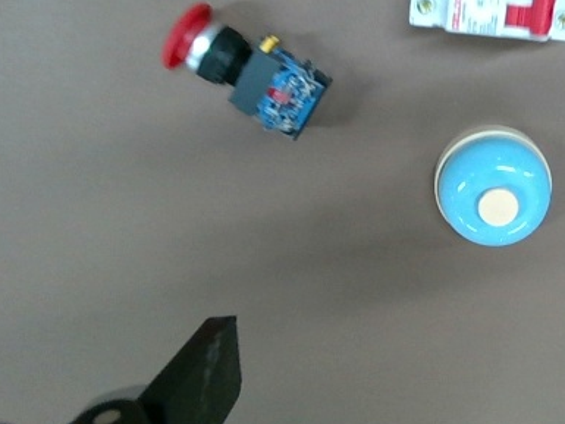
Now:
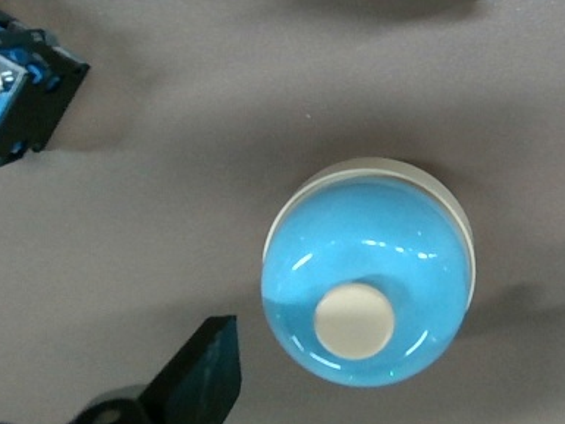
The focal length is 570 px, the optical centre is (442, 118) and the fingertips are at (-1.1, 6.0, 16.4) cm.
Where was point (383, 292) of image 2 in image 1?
[512, 192]
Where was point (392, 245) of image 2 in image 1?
[513, 170]
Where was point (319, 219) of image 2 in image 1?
[474, 158]
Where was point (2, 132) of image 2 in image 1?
[307, 118]
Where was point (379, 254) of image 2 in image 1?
[507, 174]
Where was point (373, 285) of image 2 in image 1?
[506, 189]
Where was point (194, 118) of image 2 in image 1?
[390, 105]
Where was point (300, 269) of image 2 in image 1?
[466, 182]
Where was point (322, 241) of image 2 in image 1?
[476, 168]
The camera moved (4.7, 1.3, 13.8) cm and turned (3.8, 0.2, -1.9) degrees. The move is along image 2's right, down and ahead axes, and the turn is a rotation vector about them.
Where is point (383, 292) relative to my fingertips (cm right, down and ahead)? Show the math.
Same point in image 1: (512, 192)
Lens distortion: small
Corrected for the turn = (512, 192) rotated by (-3.8, -0.2, 1.9) degrees = (508, 233)
Parallax in x = 508 - 383 = 125 px
Pixels from centre = 508 - 442 = 66 px
Depth = (focal length · move right - pixels from centre · move ahead) / parallax = (570 · 4.7 - 66 · 13.8) / 125 = (2679 - 910.8) / 125 = 1768.2 / 125 = 14.1 cm
Right of the camera = (x - centre x) · depth / focal length = (383 - 442) · 14.1 / 570 = -1.5 cm
Down from the camera = (y - centre y) · depth / focal length = (292 - 118) · 14.1 / 570 = 4.3 cm
Offset = (right, down, depth) - fingertips = (-1.5, 4.3, 14.1) - (-1.1, 6.0, 16.4) = (-0.4, -1.7, -2.3) cm
Between the fingers? no
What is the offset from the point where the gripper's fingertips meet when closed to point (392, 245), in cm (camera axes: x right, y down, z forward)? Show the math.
Same point in image 1: (513, 170)
Lens distortion: small
Corrected for the turn = (513, 170) rotated by (-3.8, -0.2, 1.9) degrees = (509, 211)
Parallax in x = 509 - 392 = 117 px
Pixels from centre = 509 - 442 = 67 px
Depth = (focal length · move right - pixels from centre · move ahead) / parallax = (570 · 4.7 - 67 · 13.8) / 117 = (2679 - 924.6) / 117 = 1754.4 / 117 = 15.0 cm
Right of the camera = (x - centre x) · depth / focal length = (392 - 442) · 15.0 / 570 = -1.3 cm
Down from the camera = (y - centre y) · depth / focal length = (245 - 118) · 15.0 / 570 = 3.3 cm
Offset = (right, down, depth) - fingertips = (-1.3, 3.3, 15.0) - (-1.1, 6.0, 16.4) = (-0.2, -2.7, -1.4) cm
Between the fingers? no
